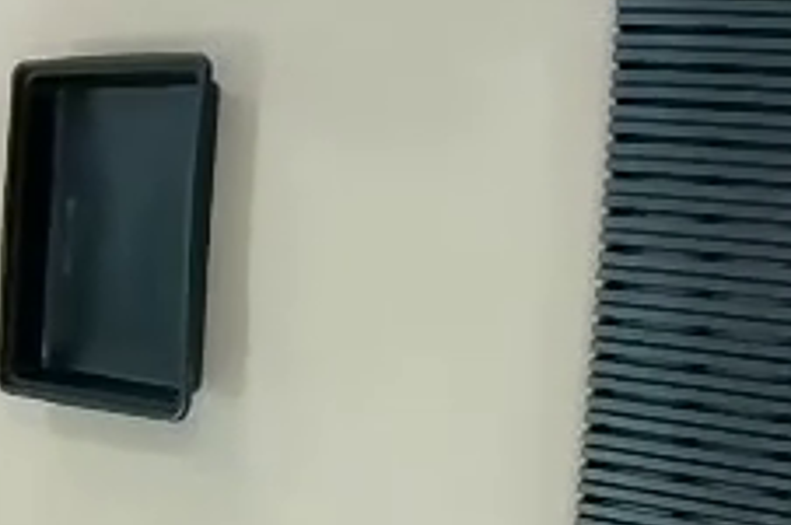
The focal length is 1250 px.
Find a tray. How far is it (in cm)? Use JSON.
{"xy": [106, 183], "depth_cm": 68.0}
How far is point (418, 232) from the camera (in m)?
0.595
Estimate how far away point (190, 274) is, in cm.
63.8
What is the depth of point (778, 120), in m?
0.486
